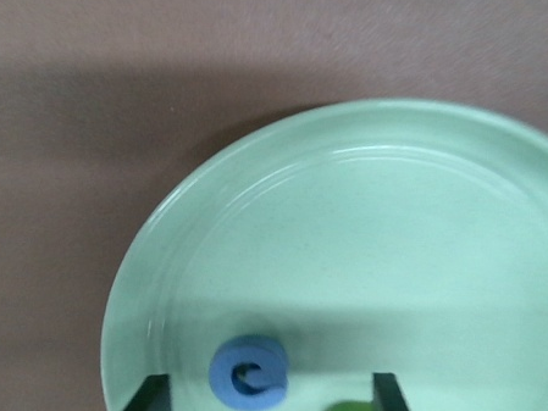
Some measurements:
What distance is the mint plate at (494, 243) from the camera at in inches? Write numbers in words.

seven inches

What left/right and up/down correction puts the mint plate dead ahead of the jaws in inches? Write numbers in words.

three inches right, two inches up

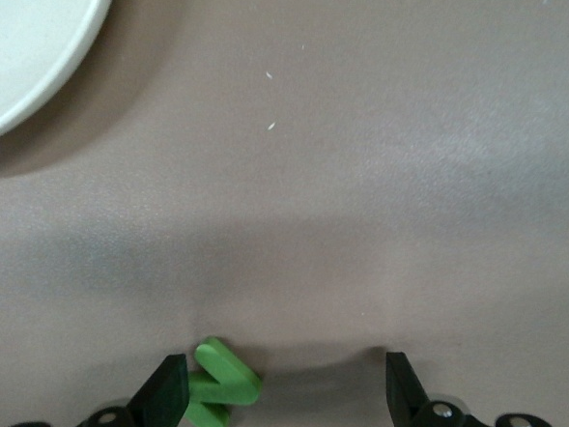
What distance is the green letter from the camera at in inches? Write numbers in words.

six inches

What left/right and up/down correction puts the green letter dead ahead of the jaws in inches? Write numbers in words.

one inch left, zero inches down

